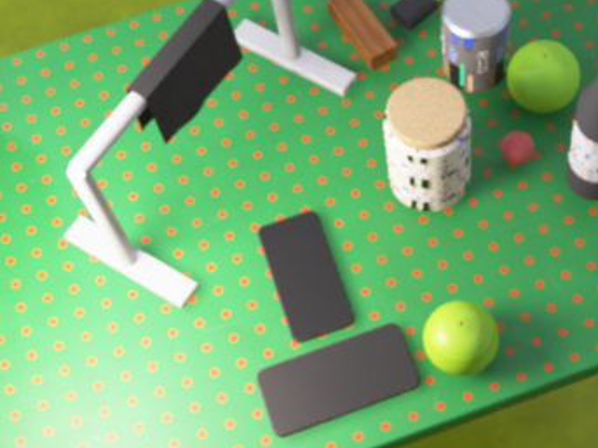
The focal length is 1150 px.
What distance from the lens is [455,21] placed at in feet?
3.97

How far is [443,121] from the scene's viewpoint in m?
1.12

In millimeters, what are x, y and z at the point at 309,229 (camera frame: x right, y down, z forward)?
(11, 6, 1231)

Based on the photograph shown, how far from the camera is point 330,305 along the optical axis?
1187mm

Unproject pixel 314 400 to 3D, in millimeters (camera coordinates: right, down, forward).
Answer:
(16, 175, 1142)

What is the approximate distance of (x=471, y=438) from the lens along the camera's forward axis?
1845 mm

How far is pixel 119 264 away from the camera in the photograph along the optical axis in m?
1.24

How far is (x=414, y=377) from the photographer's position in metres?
1.14

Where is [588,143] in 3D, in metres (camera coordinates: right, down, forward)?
(0.288, -0.080, 1.123)

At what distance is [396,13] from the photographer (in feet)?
4.39

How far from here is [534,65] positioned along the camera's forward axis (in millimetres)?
1217

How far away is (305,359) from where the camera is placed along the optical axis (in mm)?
1163

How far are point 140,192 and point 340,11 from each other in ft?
1.03
